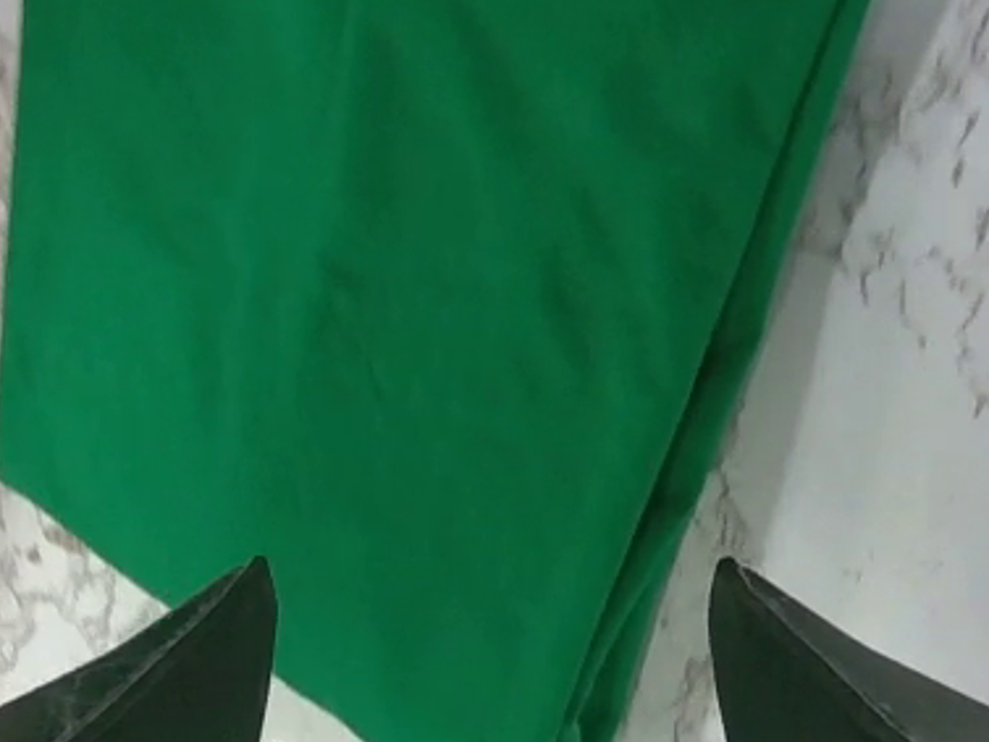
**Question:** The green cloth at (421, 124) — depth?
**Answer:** about 21.7 centimetres

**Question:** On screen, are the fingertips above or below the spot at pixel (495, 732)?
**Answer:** above

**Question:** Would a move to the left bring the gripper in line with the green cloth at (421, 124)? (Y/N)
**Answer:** Y

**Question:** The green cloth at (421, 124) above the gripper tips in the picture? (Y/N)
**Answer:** Y

